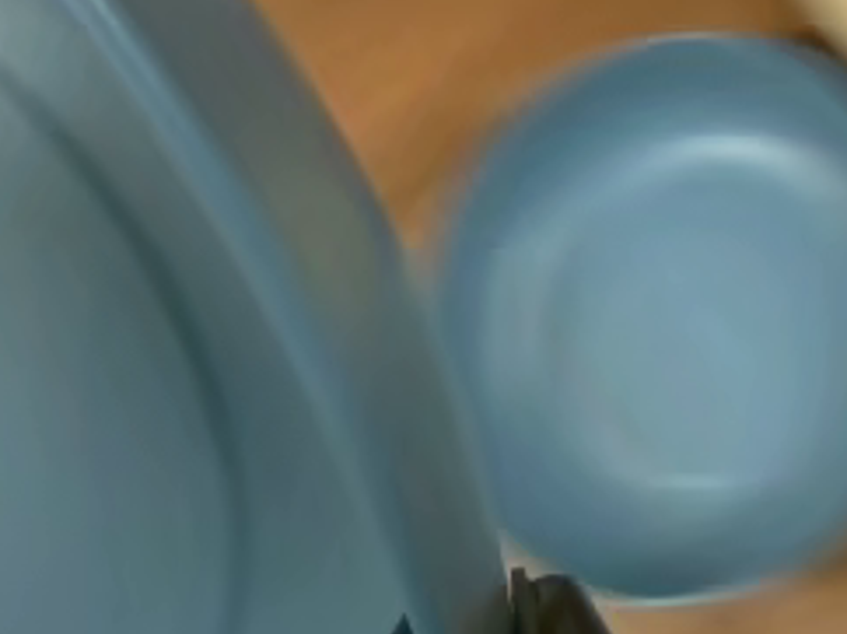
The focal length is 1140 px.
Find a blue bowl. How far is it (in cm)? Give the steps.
Pixel: (701, 295)
Endpoints: (628, 49), (792, 573)
Size in the image = √((792 - 628)² + (573 - 49)²) = 549 px
True size ≈ 20.3 cm
Depth = focal length × true size / size in the image = 1140 × 20.3 / 549 = 42.2 cm
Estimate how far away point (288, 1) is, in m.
0.61
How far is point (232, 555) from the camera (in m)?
0.11
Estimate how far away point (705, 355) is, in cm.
42.3
